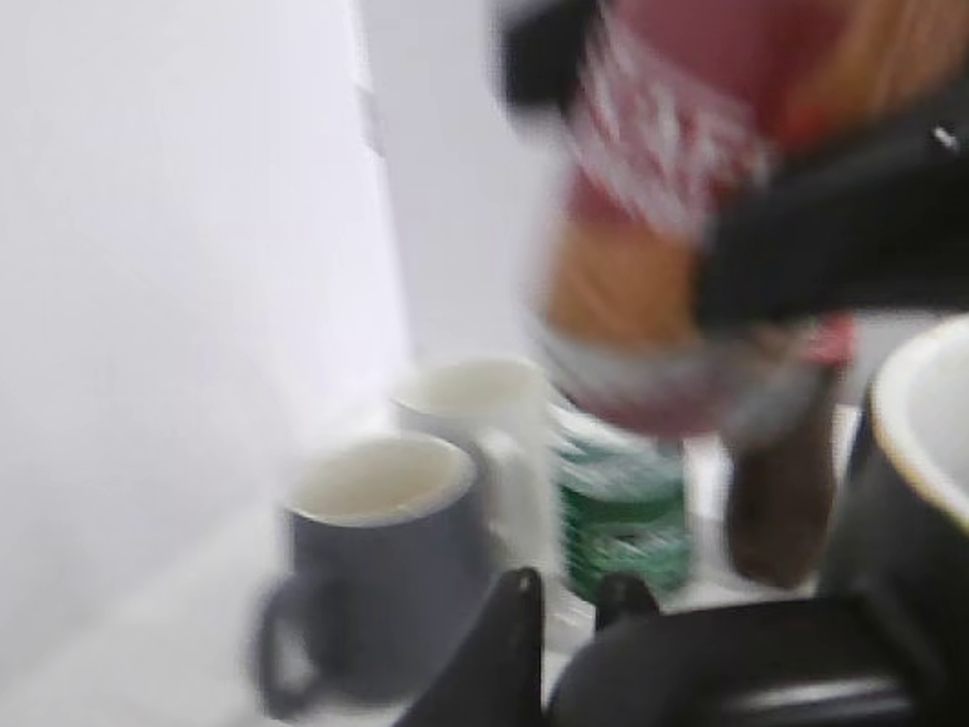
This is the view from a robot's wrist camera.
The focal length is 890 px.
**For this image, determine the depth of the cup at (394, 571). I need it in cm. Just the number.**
34.8

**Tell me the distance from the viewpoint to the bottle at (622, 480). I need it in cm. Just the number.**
36.1

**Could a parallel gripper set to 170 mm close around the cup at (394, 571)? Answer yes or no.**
Yes.

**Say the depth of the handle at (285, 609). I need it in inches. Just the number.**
13.1

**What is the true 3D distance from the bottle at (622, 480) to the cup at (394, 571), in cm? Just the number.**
9.7

